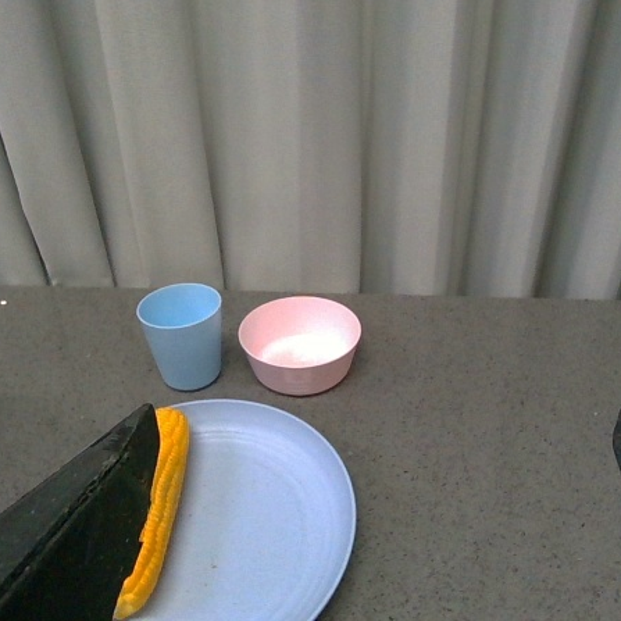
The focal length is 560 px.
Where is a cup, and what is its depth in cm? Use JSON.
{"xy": [179, 314], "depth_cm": 54.6}
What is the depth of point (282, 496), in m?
0.417
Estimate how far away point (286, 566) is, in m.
0.369
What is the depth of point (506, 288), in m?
0.690
